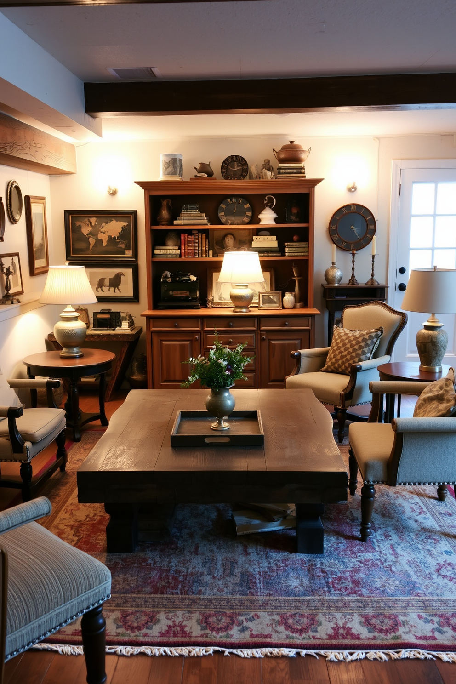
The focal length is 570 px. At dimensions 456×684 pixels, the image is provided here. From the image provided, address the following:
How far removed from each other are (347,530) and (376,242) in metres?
3.45

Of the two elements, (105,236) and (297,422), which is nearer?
(297,422)

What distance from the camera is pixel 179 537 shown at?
302 cm

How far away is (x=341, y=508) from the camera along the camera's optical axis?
131 inches

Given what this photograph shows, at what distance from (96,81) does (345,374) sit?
286 cm

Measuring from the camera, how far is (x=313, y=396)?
3820mm

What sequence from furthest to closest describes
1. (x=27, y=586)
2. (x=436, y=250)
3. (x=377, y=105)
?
1. (x=436, y=250)
2. (x=377, y=105)
3. (x=27, y=586)

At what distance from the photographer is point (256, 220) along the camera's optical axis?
227 inches

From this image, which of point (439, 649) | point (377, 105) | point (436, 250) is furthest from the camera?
point (436, 250)

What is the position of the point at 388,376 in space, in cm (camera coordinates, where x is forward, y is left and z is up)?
(396, -111, -24)

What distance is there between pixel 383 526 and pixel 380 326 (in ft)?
6.36

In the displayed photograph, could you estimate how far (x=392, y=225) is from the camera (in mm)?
5738

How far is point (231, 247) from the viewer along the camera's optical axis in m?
5.71

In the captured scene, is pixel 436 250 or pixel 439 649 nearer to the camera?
pixel 439 649

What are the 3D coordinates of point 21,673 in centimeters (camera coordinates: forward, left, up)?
(212, 76, -122)

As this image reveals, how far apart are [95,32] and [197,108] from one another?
1.09 metres

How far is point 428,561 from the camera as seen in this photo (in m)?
2.80

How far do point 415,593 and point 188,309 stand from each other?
140 inches

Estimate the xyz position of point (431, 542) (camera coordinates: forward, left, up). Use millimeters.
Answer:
(2975, -1057, -1038)

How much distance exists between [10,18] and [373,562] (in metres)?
3.24

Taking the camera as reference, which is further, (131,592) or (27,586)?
(131,592)

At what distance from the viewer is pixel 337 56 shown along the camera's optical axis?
352 cm

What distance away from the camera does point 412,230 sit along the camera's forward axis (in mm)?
5758
